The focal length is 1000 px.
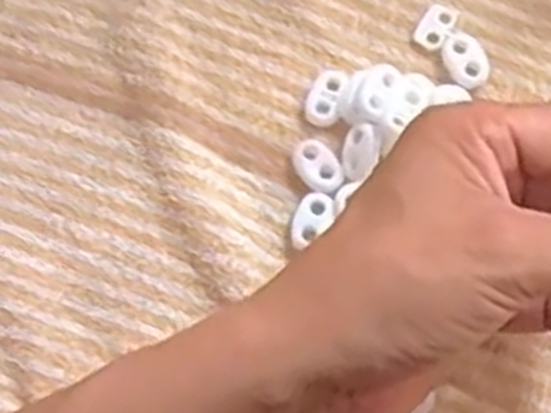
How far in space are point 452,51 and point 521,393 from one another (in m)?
0.130

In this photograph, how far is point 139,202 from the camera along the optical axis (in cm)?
37.4

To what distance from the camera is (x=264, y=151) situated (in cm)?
37.7

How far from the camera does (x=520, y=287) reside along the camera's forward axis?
26.9cm

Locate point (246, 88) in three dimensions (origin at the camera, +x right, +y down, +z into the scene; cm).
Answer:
(-1.1, -4.5, 38.5)

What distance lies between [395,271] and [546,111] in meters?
0.075

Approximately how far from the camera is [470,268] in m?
0.267

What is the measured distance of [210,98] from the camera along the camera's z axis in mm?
383

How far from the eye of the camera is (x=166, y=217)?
37.1cm

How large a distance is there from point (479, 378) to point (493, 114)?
0.103 m

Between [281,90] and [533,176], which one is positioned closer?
[533,176]

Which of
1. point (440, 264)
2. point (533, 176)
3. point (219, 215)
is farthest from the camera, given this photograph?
point (219, 215)

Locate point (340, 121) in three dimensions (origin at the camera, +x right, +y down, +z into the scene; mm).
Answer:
(24, -32, 374)

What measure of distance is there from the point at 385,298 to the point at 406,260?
0.46 inches

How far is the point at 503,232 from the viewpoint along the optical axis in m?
0.272

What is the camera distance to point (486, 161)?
29.3cm

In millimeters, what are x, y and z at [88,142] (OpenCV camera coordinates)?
(-70, -24, 381)

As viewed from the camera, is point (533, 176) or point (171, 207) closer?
point (533, 176)

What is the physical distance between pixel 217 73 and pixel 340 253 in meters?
0.131

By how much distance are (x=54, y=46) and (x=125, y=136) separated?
4.9 centimetres

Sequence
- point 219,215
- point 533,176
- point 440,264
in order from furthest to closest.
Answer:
point 219,215 → point 533,176 → point 440,264

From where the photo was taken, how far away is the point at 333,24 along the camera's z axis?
38.9cm

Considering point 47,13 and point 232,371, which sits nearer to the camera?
point 232,371
